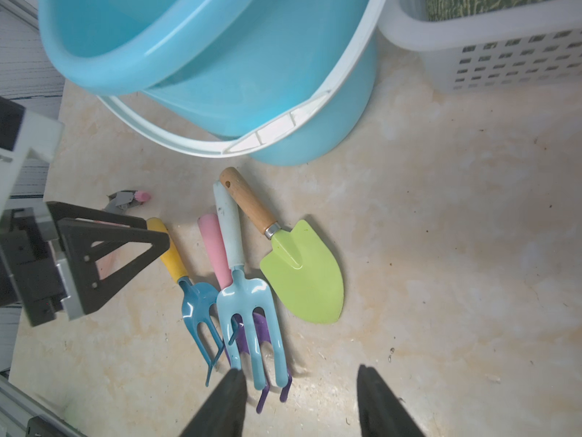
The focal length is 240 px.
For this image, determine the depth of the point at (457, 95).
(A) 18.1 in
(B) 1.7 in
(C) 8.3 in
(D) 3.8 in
(C) 8.3 in
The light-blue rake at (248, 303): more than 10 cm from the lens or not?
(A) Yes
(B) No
(A) Yes
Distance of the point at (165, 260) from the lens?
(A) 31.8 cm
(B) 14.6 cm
(A) 31.8 cm
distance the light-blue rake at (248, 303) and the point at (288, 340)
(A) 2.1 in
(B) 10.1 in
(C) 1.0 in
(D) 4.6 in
(A) 2.1 in
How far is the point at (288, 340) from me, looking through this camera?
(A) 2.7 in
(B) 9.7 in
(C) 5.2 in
(B) 9.7 in
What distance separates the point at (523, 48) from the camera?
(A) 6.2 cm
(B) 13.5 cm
(B) 13.5 cm
